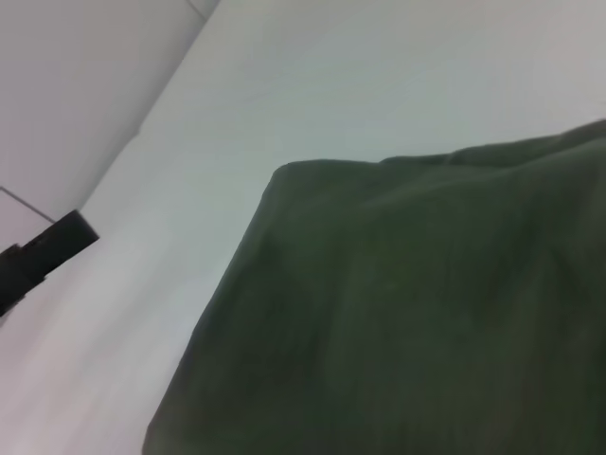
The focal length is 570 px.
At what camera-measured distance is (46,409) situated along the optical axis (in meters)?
0.487

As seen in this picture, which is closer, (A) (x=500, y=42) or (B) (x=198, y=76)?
(A) (x=500, y=42)

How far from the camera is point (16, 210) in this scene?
727 mm

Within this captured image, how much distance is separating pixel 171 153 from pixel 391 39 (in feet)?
0.982

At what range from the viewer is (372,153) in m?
0.377

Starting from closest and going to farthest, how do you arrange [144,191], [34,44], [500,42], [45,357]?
1. [500,42]
2. [45,357]
3. [144,191]
4. [34,44]

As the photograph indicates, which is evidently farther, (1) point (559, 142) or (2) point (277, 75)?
(2) point (277, 75)

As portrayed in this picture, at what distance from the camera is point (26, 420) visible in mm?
501

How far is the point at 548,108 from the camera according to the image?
0.295m

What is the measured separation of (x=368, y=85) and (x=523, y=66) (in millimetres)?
131

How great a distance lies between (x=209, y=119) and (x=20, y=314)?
318 mm

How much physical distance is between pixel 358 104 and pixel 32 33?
1.673 feet

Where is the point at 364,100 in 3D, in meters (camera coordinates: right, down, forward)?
(0.041, -0.095, 0.424)

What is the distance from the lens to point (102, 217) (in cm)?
67.8

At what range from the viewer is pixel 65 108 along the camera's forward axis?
75.9 cm

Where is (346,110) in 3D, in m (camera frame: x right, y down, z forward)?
(0.028, -0.090, 0.433)

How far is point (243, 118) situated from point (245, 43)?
0.565ft

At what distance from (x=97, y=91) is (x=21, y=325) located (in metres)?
0.325

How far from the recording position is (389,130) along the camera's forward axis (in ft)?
1.241

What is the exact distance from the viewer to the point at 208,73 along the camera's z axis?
0.725 meters

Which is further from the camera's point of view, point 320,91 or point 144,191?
point 144,191

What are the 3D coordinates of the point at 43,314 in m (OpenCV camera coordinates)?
(-0.286, 0.091, 0.624)

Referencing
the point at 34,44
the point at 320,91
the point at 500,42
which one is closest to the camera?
the point at 500,42
